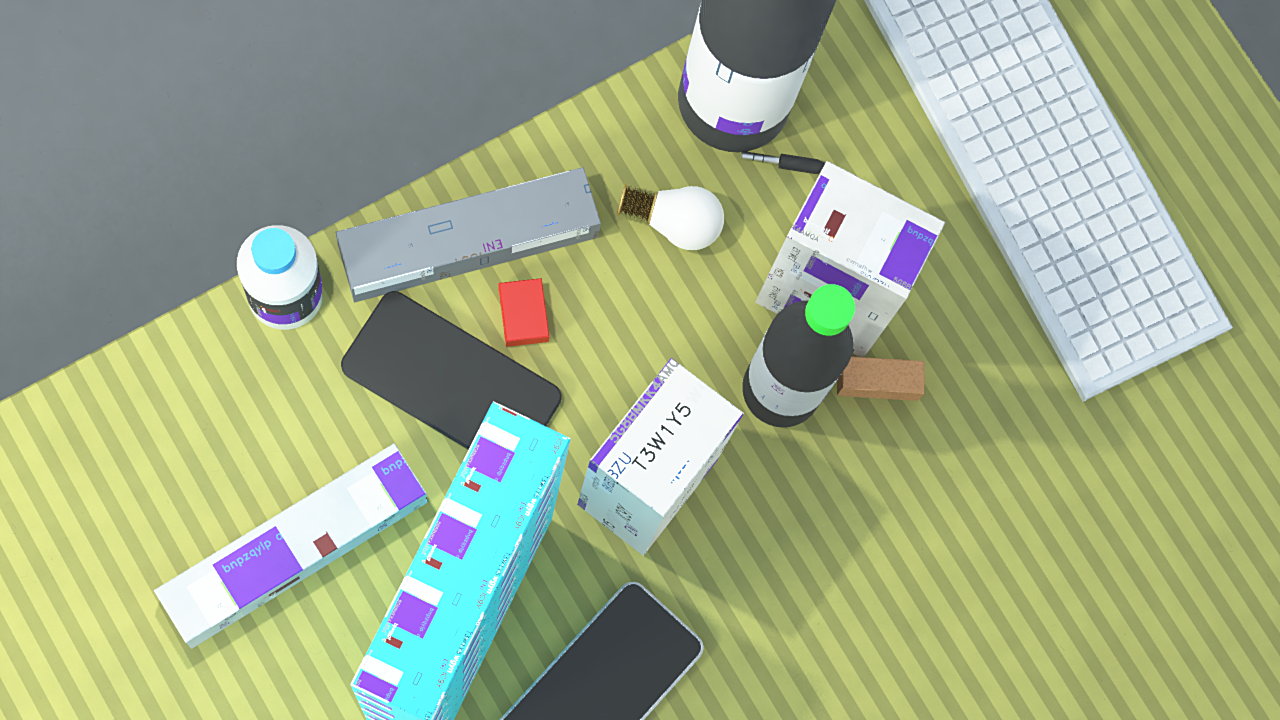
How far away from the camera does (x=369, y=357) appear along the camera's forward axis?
1639mm

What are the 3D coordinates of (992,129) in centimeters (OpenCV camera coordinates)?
(27.2, -17.8, 171.6)

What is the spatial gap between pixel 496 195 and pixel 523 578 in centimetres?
28.3

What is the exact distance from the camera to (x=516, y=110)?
8.015 ft

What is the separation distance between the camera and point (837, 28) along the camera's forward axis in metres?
1.741

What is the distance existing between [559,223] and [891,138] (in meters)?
0.275

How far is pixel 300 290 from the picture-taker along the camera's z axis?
157.2 cm

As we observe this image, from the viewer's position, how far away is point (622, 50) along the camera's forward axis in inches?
97.23

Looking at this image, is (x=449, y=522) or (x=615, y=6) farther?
(x=615, y=6)

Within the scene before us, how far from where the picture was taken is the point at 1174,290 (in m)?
1.692

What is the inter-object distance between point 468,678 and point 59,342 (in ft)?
3.261

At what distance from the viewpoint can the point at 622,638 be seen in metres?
1.604

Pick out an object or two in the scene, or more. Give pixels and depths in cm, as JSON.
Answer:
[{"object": "box", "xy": [882, 379], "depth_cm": 164.9}, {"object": "bulb", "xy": [677, 214], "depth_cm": 164.8}]

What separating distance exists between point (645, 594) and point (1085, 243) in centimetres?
43.1

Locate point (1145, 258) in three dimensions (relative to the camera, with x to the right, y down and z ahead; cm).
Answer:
(38.5, -7.7, 169.7)

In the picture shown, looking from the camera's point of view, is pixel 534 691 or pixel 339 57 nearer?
pixel 534 691

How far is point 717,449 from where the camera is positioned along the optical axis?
4.945 feet

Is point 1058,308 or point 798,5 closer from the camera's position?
point 798,5
